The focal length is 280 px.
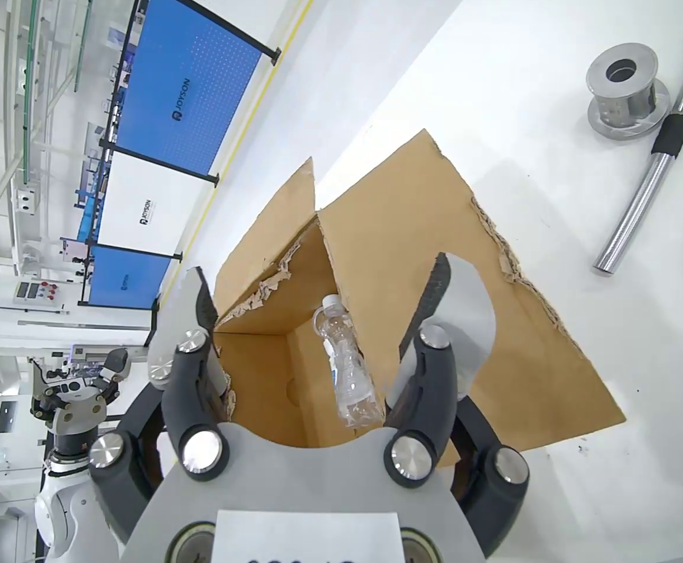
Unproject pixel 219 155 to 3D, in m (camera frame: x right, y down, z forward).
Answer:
(-1.349, -1.369, 2.842)

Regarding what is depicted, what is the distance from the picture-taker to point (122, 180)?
8.412 feet

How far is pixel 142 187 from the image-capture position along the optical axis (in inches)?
106.41

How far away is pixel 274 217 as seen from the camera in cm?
36.6

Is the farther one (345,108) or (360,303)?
(345,108)

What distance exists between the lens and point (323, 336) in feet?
1.377

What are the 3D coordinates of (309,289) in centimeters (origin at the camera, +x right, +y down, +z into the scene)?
(-5.1, 1.1, 41.0)

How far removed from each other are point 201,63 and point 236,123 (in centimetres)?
60.0

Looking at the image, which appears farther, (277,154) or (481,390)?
(277,154)

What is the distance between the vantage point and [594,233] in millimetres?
247

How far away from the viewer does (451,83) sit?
1.194 ft

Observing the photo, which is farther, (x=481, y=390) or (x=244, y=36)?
(x=244, y=36)

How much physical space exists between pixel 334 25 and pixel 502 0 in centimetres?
198.7

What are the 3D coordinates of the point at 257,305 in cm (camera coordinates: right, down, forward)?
(-12.4, 3.5, 39.6)

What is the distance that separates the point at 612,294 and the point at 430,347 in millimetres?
249

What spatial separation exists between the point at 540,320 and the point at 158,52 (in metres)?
3.068

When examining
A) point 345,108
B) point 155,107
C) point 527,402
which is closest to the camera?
point 527,402

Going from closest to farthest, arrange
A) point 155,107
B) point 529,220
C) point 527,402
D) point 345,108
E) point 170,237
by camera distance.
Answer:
point 527,402, point 529,220, point 345,108, point 155,107, point 170,237

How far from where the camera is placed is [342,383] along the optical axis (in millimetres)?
372

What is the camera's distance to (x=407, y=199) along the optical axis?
0.231m

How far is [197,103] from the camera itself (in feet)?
7.805

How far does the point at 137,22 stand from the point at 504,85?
9.700 ft

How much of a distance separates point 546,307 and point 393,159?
0.534ft
